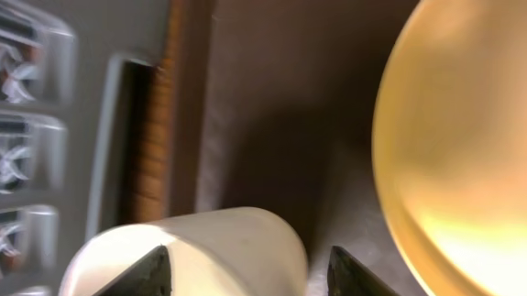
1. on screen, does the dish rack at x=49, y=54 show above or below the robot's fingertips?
Above.
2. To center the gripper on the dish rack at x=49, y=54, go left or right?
Left.
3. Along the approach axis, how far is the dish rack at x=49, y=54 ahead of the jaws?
6 cm.
